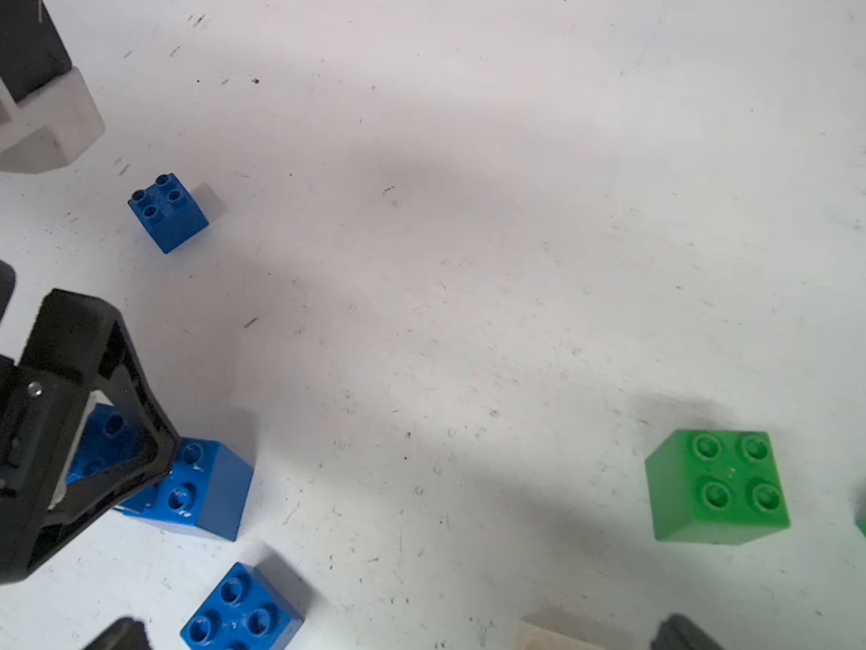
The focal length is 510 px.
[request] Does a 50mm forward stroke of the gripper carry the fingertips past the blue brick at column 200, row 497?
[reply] no
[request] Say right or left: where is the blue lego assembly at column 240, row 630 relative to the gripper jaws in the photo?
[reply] left
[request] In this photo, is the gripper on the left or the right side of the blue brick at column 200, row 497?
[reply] right
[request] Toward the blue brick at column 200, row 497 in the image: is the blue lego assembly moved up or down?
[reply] up
